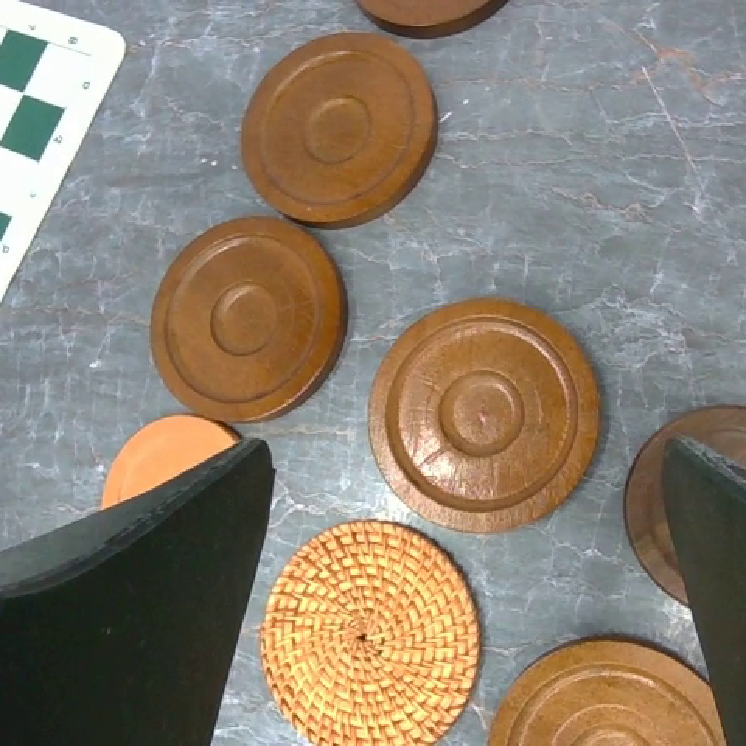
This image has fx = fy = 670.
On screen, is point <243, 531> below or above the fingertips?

below

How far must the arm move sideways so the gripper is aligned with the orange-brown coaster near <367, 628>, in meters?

left 0.048 meters

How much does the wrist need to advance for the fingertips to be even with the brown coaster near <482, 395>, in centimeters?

11.2 centimeters

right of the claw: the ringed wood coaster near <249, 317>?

no

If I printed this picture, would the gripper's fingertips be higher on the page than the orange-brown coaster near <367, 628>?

yes

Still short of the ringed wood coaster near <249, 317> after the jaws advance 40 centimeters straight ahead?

no

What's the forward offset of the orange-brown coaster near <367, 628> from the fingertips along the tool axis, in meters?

0.025 meters

